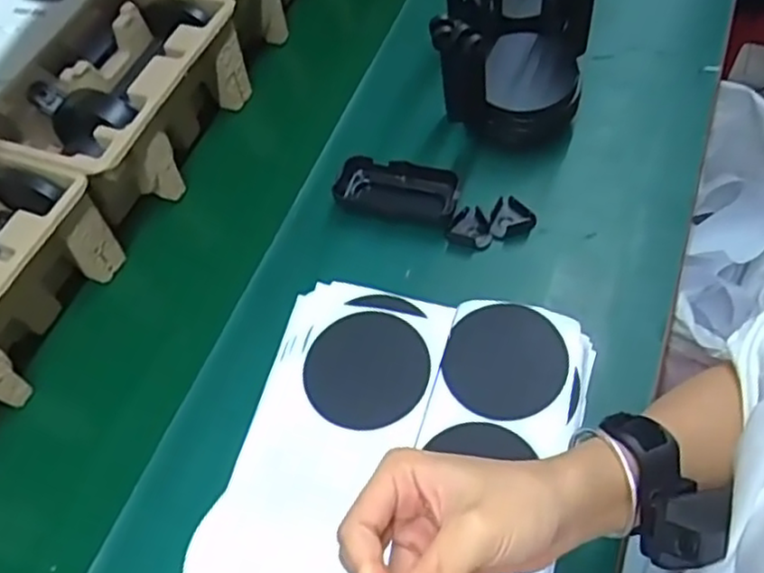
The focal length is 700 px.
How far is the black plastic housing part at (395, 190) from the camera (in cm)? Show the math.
Edges: (336, 180), (456, 199)
Physical span ≈ 10.8 cm
Span in pixels = √((456 - 336)² + (199 - 180)²) = 121 px
Depth = focal length × physical span / span in pixels = 700 × 10.8 / 121 = 62.5 cm
